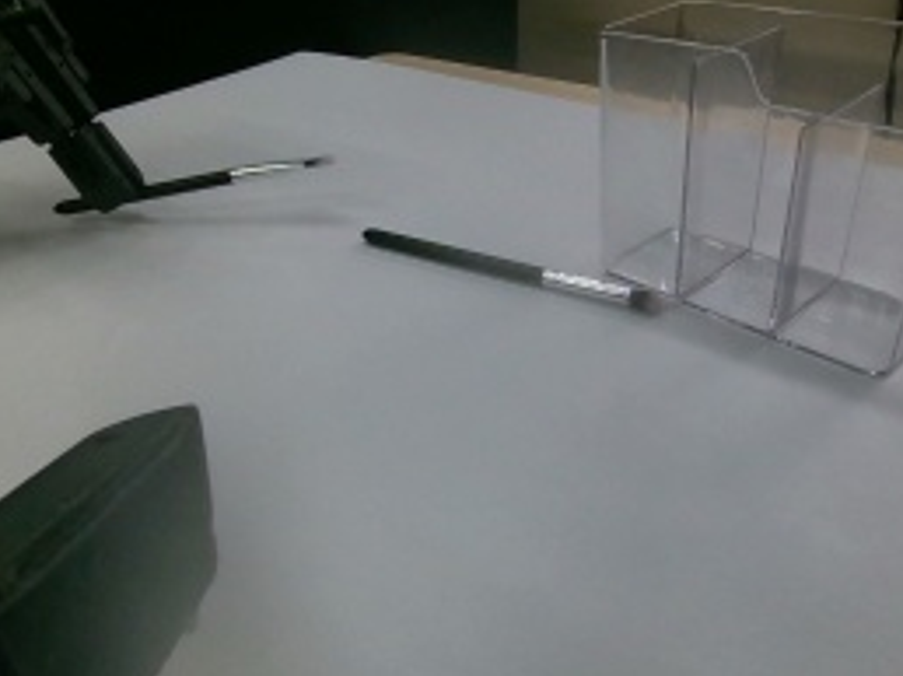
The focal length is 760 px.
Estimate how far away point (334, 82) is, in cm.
60.6
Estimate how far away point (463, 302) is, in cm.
32.2
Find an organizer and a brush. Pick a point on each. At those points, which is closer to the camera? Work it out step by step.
Organizer: at (803, 134), depth ≈ 23.8 cm
Brush: at (470, 260), depth ≈ 34.2 cm
Compare the depths: 23.8 < 34.2
Closer to the camera: organizer
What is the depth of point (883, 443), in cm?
23.8
